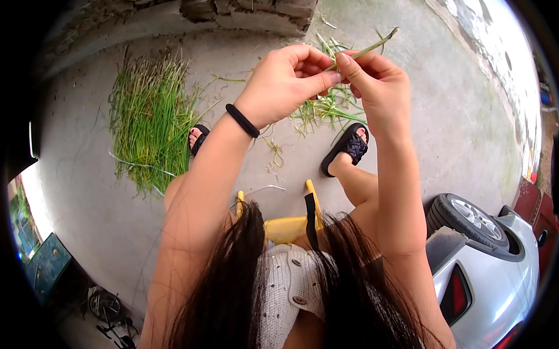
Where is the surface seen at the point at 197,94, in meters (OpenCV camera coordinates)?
(-0.323, -0.311, 0.616)

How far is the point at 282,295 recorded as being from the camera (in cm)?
19.4

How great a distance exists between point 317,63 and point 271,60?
5.9 centimetres

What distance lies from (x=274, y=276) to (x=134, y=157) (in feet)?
2.715

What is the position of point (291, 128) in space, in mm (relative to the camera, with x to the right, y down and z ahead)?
(46, -176, 673)

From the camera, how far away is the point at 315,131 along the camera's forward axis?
0.687m

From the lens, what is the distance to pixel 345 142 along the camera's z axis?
642 millimetres

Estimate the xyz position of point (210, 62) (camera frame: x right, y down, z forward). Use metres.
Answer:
(-0.270, -0.428, 0.567)

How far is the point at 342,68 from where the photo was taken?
162 millimetres

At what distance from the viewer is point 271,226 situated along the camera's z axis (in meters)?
0.518

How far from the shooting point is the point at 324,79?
0.170 metres

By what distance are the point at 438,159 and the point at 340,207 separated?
0.660 m

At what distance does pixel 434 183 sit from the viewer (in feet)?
2.610

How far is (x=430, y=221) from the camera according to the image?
2.370ft

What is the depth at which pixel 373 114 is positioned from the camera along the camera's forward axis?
0.547ft

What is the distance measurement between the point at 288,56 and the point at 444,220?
37.84 inches
